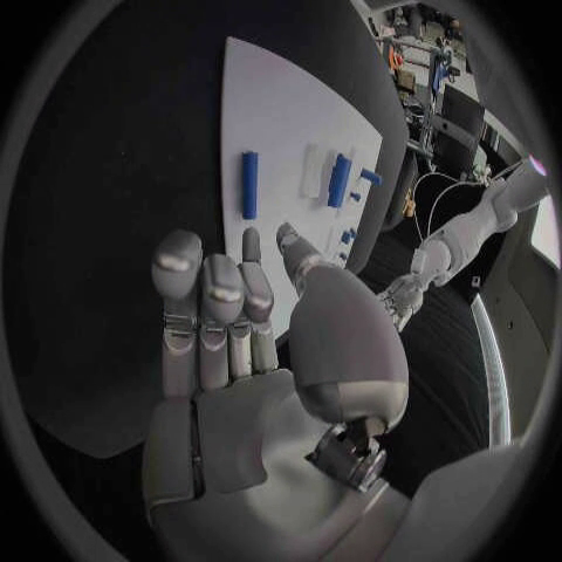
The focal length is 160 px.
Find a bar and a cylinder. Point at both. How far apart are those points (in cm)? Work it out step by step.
Bar: pixel (249, 183), depth ≈ 12.5 cm
Cylinder: pixel (340, 178), depth ≈ 18.5 cm
Gap across the image ≈ 11.7 cm
Depth gap = 18.5 - 12.5 = 6.0 cm
Total distance = sqrt(gap across the image^2 + depth gap^2) = sqrt(11.7^2 + 6.0^2) = 13.1 cm
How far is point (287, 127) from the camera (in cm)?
13.1
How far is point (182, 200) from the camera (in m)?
0.111
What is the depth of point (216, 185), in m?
0.123
